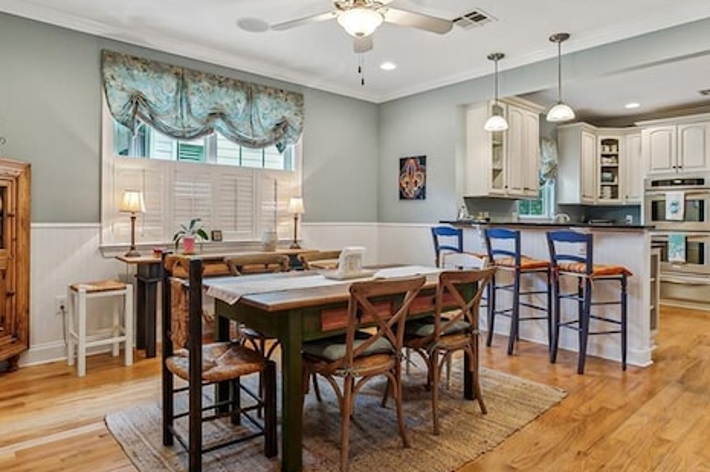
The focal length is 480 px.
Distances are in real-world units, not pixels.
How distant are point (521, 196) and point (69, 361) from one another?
197 inches

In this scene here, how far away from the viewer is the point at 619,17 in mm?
3720

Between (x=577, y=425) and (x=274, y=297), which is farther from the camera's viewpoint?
(x=577, y=425)

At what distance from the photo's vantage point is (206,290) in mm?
2504

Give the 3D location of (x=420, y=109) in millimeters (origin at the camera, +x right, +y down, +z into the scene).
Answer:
(802, -1560, 5811)

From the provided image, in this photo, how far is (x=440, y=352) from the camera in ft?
9.25

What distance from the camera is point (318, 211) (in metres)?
5.70

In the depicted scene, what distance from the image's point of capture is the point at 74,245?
3.91m

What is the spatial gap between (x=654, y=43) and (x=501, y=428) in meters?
3.20

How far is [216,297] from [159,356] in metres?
2.02

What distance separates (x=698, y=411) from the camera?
3044 millimetres

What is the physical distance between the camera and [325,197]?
576 centimetres

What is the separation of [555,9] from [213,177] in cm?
337

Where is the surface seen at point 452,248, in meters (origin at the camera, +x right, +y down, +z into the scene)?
(0.98, 0.12, 4.82)

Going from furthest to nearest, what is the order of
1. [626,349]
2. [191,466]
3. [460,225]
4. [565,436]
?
1. [460,225]
2. [626,349]
3. [565,436]
4. [191,466]

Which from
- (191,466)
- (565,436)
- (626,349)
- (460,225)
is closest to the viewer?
(191,466)

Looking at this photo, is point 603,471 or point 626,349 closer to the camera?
point 603,471

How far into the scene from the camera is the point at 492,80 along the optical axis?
5.00 meters

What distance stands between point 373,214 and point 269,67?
2315 millimetres

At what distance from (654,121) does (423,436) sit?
6197 millimetres

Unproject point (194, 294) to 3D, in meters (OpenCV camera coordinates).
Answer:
(-0.74, 0.26, 2.19)

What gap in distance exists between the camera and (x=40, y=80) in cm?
369

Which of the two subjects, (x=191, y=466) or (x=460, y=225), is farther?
(x=460, y=225)
